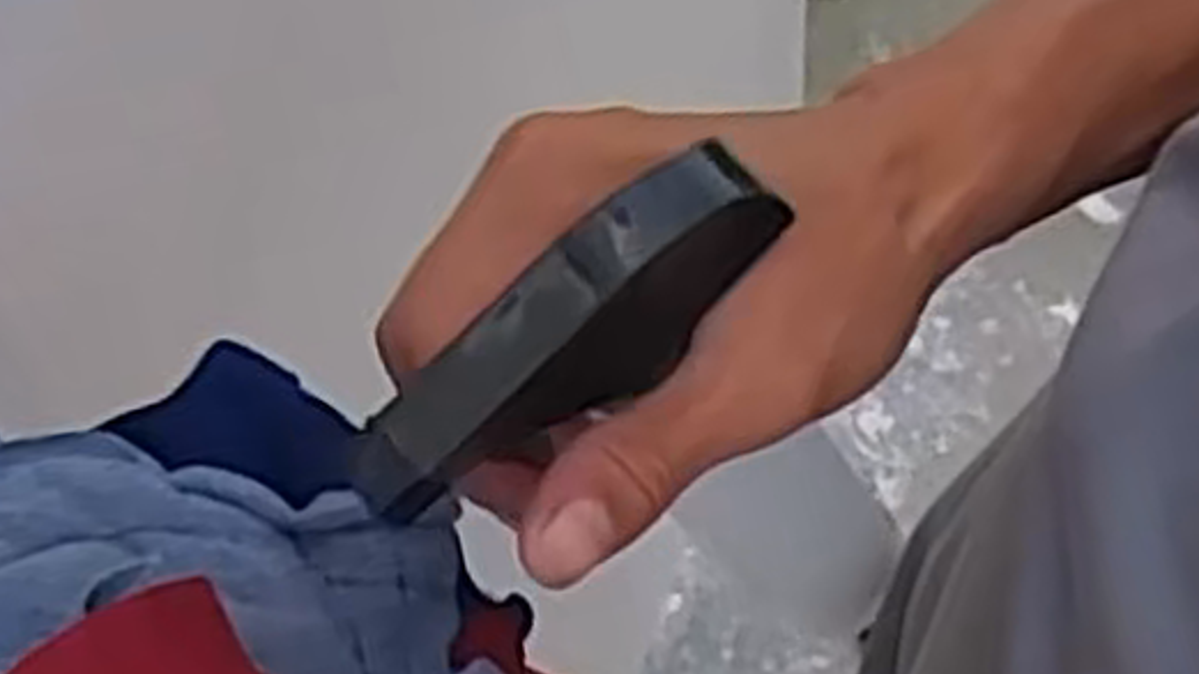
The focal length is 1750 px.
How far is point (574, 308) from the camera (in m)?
0.304
